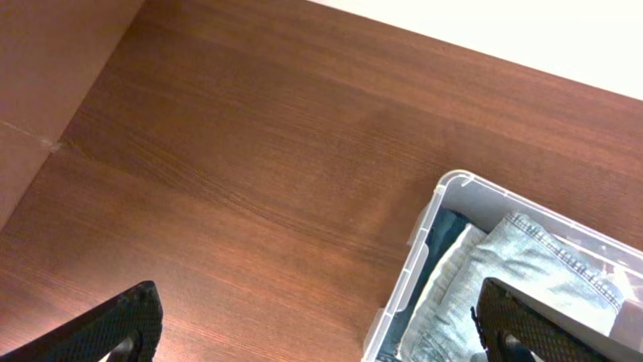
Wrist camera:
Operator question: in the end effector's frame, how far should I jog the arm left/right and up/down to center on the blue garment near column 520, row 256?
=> right by 23.0 centimeters / down by 17.2 centimeters
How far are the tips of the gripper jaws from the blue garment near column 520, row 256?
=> 36.8 centimeters
